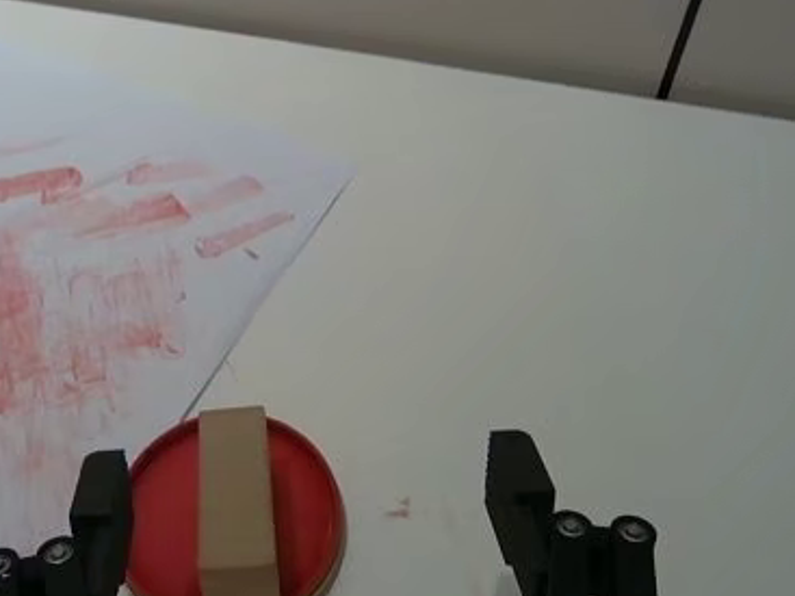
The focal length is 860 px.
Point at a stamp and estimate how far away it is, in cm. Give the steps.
Position in the image: (232, 512)
Edges: (198, 519), (274, 513)
Size in the image = sqrt((274 - 198)**2 + (519 - 513)**2) = 76 px
Real size ~ 1.8 cm
Distance = focal length * real size / size in the image = 860 * 1.8 / 76 = 20.4 cm
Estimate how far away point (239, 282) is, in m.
0.309
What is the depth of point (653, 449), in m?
0.260
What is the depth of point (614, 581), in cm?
14.2
